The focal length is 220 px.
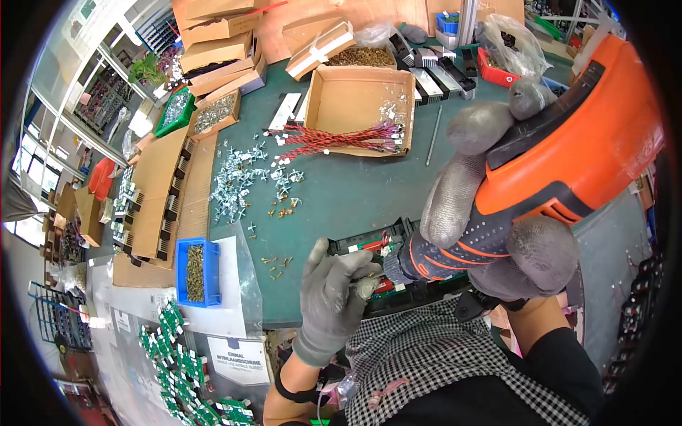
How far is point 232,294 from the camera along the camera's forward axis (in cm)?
39.3

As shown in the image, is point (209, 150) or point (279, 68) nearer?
point (209, 150)

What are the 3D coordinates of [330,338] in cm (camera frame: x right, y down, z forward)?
(-0.8, 14.6, 20.6)

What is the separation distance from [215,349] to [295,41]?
0.898 m

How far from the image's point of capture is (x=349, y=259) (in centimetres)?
21.5

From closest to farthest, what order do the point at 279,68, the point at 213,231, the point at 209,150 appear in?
1. the point at 213,231
2. the point at 209,150
3. the point at 279,68

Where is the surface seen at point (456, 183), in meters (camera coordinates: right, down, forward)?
(0.055, -0.010, 0.090)

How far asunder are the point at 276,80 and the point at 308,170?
38.7cm

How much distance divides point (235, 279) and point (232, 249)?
6.5 cm

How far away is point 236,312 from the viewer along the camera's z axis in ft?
1.240

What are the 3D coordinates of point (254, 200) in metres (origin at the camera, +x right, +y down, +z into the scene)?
(-0.183, -0.009, 0.458)

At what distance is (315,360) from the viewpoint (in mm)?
214

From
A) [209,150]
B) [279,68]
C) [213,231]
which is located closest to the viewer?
[213,231]

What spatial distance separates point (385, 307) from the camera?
0.328m

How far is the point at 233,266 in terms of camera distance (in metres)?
0.416

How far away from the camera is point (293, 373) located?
8.87 inches

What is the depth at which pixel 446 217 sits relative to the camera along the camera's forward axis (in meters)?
0.091

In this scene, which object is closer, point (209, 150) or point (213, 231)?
point (213, 231)

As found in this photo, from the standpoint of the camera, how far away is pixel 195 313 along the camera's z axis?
39.1 centimetres

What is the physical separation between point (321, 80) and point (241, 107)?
0.987ft

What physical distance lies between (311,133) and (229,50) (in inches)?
15.00

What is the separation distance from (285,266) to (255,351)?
0.643 feet
